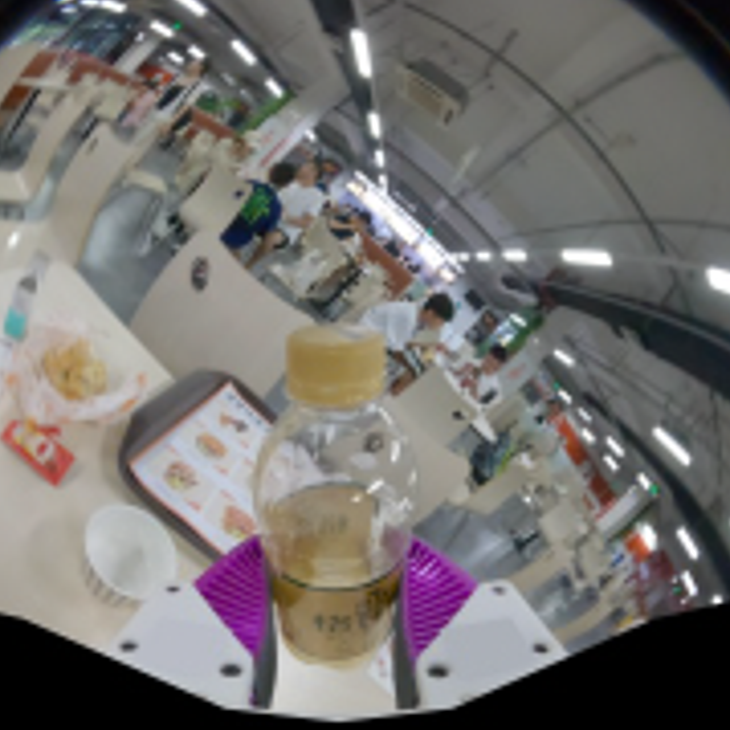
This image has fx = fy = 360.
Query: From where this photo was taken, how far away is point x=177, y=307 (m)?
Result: 0.67
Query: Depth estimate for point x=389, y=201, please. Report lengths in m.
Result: 6.76
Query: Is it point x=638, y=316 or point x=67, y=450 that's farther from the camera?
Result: point x=638, y=316
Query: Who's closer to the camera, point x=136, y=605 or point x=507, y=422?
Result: point x=136, y=605
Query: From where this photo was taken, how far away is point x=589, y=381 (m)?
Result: 6.83
